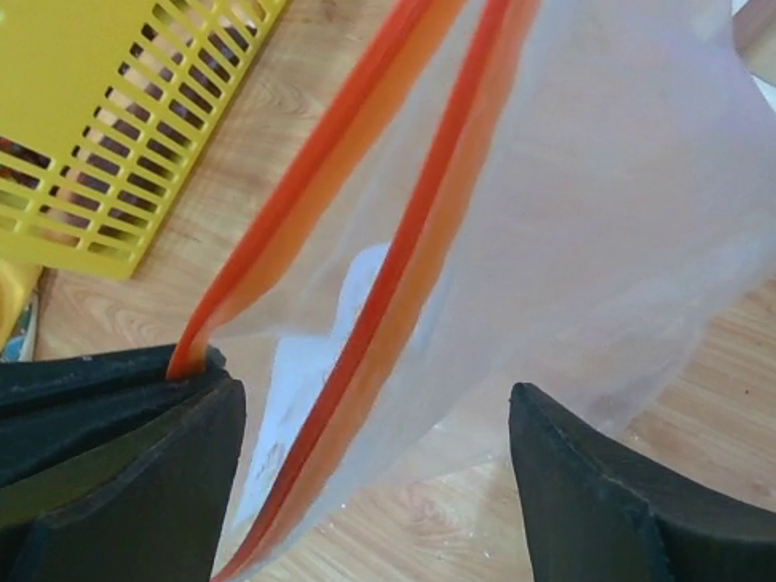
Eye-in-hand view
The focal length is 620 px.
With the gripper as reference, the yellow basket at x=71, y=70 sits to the left.
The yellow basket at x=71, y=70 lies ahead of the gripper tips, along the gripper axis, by 0.273 m.
